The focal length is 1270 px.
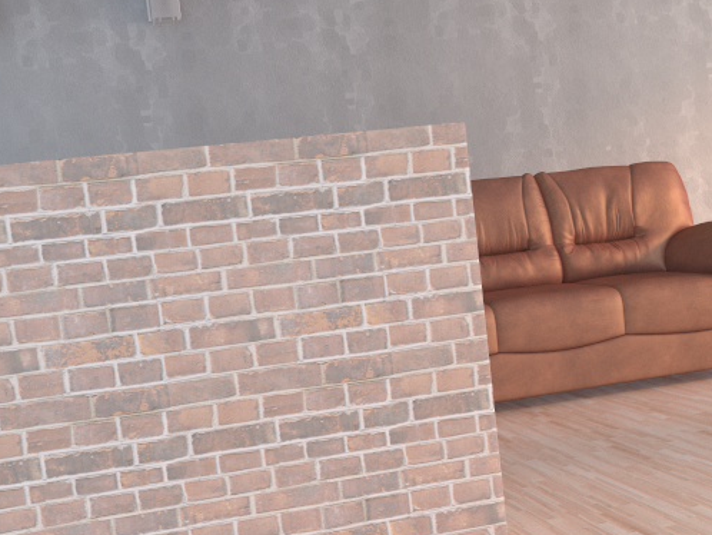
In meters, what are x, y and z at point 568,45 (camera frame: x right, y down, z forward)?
(1.16, -1.21, 6.97)

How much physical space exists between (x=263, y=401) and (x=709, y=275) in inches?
117

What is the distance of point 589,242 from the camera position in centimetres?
594

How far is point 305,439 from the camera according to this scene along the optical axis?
296 centimetres

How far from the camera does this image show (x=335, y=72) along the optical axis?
6.69m

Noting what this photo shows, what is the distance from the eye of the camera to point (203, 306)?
2902 mm

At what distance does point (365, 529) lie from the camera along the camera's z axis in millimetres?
2994

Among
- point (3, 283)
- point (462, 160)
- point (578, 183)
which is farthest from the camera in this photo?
point (578, 183)

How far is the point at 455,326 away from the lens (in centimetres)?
304

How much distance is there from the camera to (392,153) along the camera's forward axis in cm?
300

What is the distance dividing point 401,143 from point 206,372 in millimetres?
699

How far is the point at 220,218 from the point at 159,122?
370 centimetres

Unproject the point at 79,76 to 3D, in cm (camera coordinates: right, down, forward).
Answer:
(-136, -93, 640)

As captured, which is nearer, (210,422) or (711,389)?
(210,422)

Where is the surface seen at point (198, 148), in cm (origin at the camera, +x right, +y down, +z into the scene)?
(-35, -27, 289)

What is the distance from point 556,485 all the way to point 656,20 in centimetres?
407

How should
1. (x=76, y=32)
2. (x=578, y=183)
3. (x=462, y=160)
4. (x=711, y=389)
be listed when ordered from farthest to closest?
(x=76, y=32) > (x=578, y=183) > (x=711, y=389) > (x=462, y=160)

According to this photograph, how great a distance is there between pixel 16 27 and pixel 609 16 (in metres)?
3.12

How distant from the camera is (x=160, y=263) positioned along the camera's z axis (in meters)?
2.88

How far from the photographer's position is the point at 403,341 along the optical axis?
3009 mm

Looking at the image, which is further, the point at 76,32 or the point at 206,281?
the point at 76,32

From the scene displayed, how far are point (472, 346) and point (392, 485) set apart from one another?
385mm

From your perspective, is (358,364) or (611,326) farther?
(611,326)
